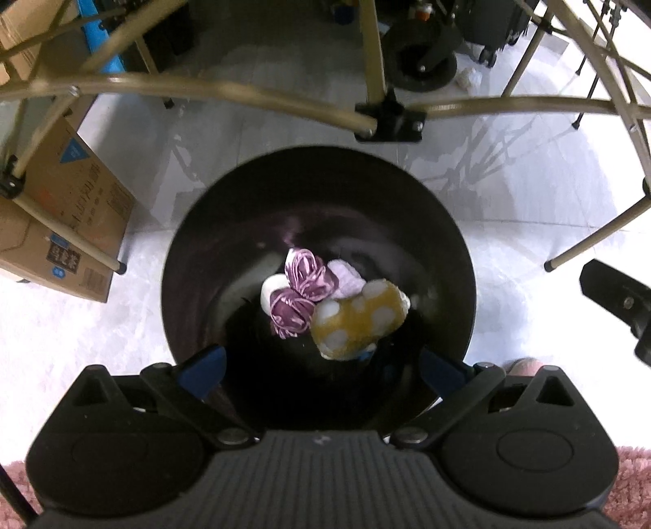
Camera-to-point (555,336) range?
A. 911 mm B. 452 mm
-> B.
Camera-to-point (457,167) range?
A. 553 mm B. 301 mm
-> A.
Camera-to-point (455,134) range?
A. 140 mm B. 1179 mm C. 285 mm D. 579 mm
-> D.
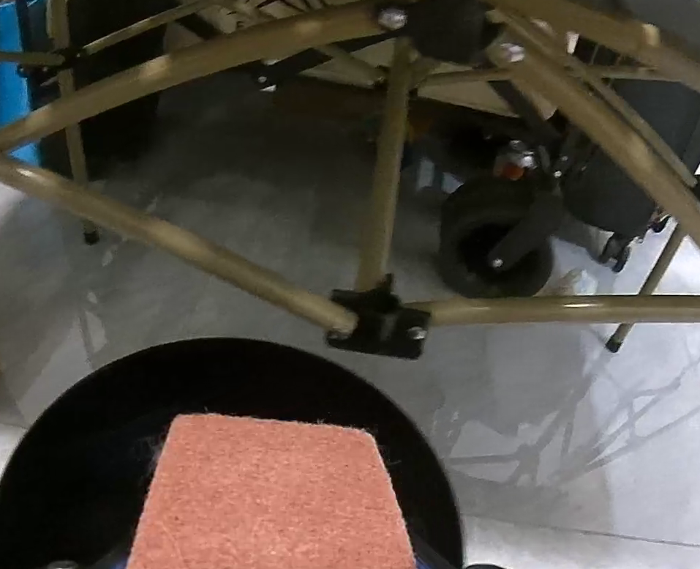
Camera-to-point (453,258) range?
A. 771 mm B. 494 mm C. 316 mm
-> A.
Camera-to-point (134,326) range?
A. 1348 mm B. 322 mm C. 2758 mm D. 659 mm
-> D.
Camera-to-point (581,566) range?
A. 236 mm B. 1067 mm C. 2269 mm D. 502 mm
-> D.
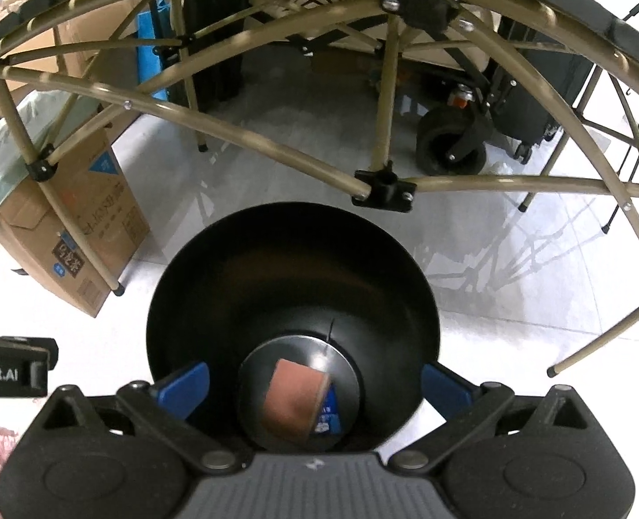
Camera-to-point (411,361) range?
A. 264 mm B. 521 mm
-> A.
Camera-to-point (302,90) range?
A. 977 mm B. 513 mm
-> A.
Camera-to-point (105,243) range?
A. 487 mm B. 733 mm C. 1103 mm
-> A.
